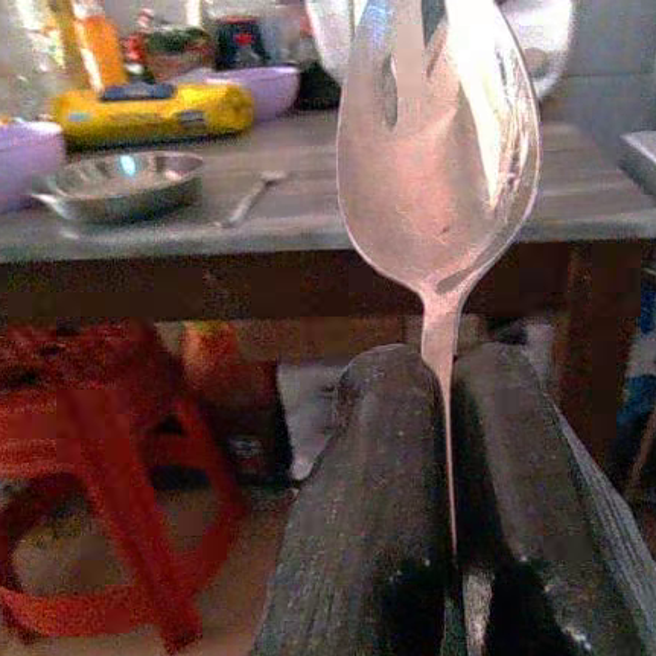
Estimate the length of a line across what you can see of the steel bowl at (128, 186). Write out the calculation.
Actual size ~ 13.4 cm
Endpoints: (34, 197), (199, 179)
Apparent size = sqrt((199 - 34)**2 + (197 - 179)**2) = 166 px
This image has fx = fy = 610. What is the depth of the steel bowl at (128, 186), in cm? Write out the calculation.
Distance = focal length * actual size / apparent size = 610 * 13.4 / 166 = 49.2 cm
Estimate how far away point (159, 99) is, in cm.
76.6
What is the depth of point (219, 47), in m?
0.944
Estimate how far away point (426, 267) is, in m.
0.118
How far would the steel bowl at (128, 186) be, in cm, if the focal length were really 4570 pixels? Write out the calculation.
Distance = focal length * actual size / apparent size = 4570 * 13.4 / 166 = 368.9 cm
